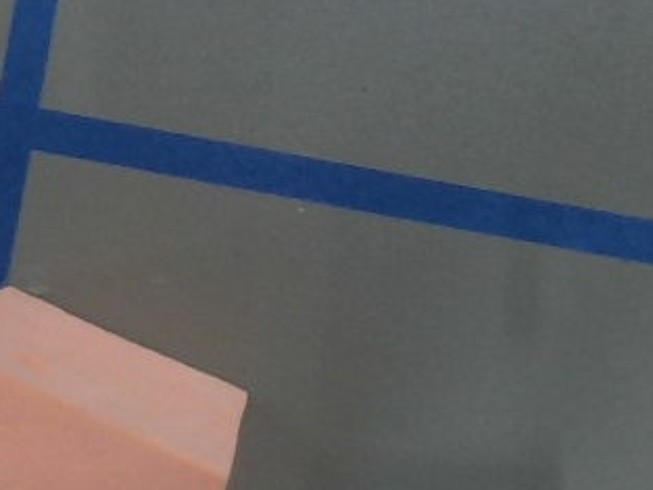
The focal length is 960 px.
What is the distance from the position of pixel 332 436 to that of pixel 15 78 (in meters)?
0.112

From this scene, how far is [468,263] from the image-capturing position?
224mm

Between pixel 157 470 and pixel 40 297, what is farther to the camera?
pixel 40 297

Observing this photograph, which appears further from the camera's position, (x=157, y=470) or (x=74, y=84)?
(x=74, y=84)

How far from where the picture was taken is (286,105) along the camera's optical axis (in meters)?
0.220

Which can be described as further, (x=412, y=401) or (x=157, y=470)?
(x=412, y=401)

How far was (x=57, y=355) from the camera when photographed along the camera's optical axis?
18.7 cm

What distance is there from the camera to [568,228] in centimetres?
22.4

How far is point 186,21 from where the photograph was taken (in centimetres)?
21.8

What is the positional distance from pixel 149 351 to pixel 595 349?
102 millimetres

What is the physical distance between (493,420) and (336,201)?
6.2 centimetres

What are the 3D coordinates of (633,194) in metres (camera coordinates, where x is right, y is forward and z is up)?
(0.069, 0.224, 0.012)

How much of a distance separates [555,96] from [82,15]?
11.0cm

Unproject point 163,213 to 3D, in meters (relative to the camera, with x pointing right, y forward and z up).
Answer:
(-0.038, 0.222, 0.007)

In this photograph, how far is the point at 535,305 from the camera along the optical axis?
226 mm

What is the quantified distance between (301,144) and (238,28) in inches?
1.21

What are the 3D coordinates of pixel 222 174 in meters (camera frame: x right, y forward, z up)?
(-0.024, 0.221, 0.016)

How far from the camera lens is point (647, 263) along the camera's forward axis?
0.225m

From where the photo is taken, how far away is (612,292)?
22.6 cm

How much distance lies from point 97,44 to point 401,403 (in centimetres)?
10.9

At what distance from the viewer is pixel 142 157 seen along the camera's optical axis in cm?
22.1
